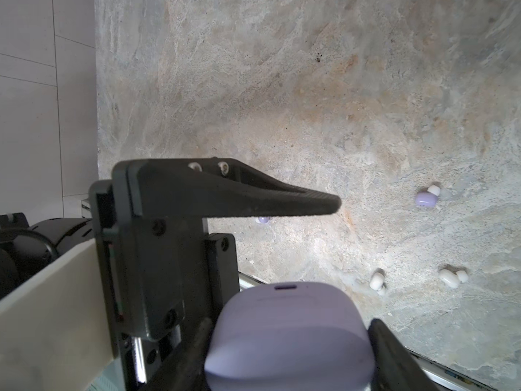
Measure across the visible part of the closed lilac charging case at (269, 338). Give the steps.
Actual size: about 5.3 cm
Endpoints: (211, 338), (369, 338)
Size in pixels = 369 - 211 = 158 px
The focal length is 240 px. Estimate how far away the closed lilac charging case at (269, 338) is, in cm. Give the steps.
Distance = focal length * actual size / size in pixels = 240 * 5.3 / 158 = 8.1 cm
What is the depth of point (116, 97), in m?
0.518
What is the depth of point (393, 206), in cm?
30.1
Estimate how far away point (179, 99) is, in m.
0.439
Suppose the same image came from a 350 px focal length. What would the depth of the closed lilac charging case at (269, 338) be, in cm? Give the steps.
Distance = focal length * actual size / size in pixels = 350 * 5.3 / 158 = 11.7 cm
